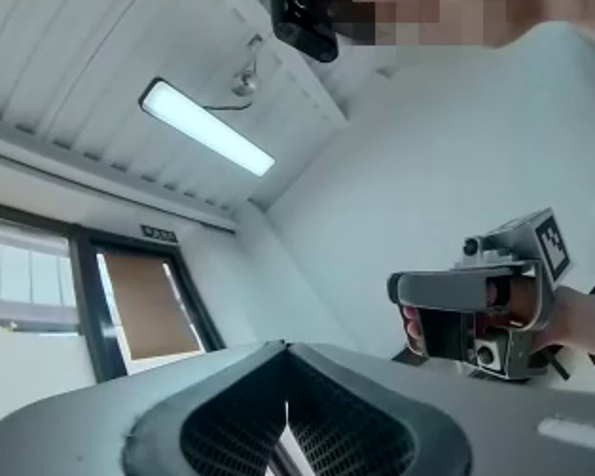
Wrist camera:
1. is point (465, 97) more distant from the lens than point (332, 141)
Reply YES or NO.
NO.
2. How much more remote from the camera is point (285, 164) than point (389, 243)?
58cm.
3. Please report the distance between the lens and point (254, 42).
177cm.
